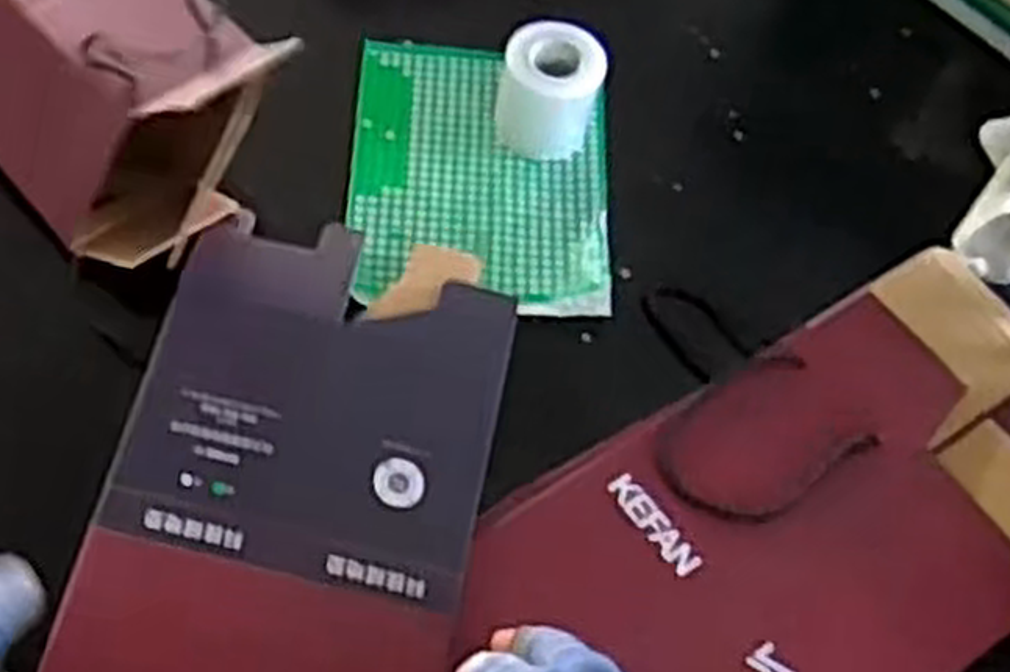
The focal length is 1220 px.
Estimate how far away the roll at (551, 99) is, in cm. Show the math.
Opposite edges: (551, 20), (551, 162)
True size ≈ 9.2 cm
Apparent size = 162 - 20 = 142 px
Depth = focal length × true size / apparent size = 1220 × 9.2 / 142 = 79.0 cm
